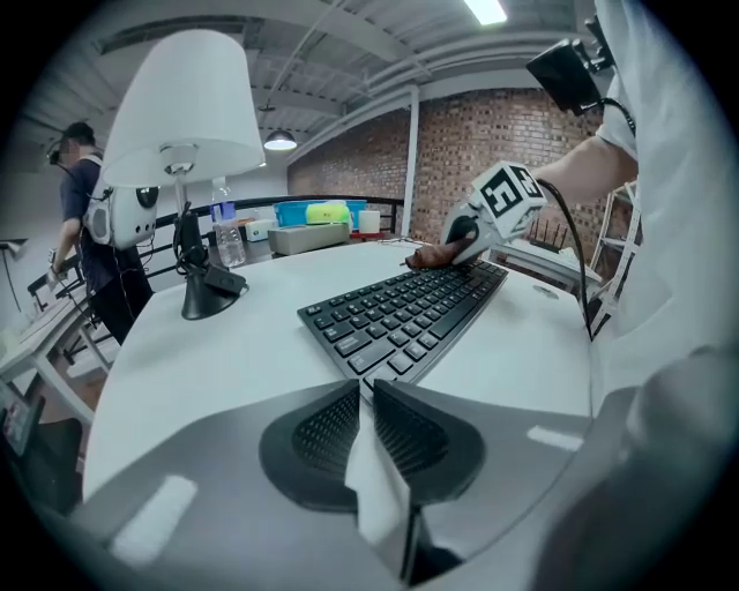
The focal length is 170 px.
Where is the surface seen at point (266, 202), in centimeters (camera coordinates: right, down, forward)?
(-79.1, -71.0, 113.7)

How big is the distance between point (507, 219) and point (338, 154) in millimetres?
4005

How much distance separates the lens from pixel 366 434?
0.093 meters

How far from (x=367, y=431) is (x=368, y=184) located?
3.244 metres

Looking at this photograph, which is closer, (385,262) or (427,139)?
(385,262)

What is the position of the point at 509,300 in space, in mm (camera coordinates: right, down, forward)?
(241, 10, 252)

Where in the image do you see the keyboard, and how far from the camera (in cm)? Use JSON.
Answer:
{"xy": [403, 309], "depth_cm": 18.5}

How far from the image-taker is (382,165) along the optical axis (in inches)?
92.52

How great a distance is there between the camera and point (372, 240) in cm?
61.1

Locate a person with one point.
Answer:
[84, 196]

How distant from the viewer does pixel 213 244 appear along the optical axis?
0.623 meters

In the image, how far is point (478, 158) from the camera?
4.570ft

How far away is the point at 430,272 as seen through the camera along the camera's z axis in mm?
286

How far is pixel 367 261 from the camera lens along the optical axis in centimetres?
38.9

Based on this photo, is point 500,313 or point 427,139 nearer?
point 500,313

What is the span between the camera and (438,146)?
5.387 feet

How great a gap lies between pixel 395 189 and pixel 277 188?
416.8 centimetres

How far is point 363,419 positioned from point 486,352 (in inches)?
5.37
